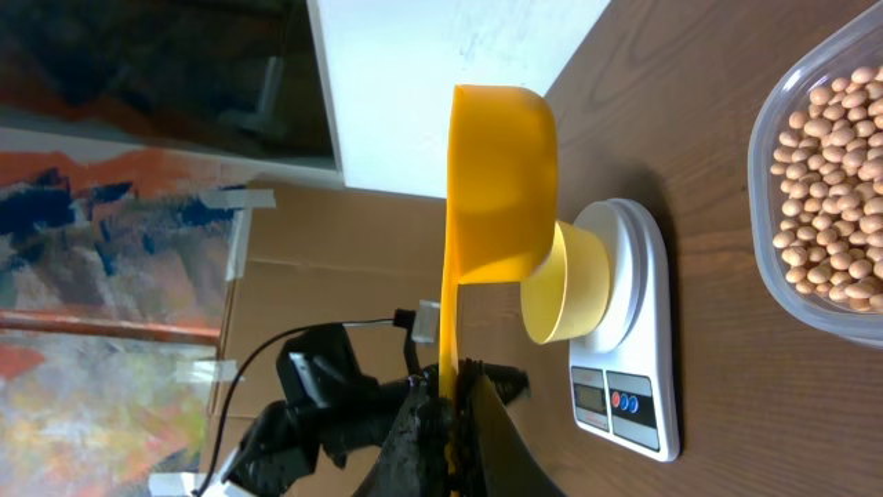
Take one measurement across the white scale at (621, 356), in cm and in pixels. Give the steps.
True size ≈ 21.0 cm
Edge pixels: (610, 200), (627, 446)
Size in the image = √((627 - 610)² + (446 - 200)²) = 247 px
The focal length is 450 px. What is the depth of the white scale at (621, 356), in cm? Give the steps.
Distance from the camera = focal length × true size / size in the image = 450 × 21.0 / 247 = 38.3 cm
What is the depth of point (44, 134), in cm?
114.0
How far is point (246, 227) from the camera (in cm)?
116.7
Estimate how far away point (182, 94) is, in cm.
120.1
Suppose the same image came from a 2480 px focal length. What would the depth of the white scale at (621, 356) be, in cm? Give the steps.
Distance from the camera = focal length × true size / size in the image = 2480 × 21.0 / 247 = 210.9 cm
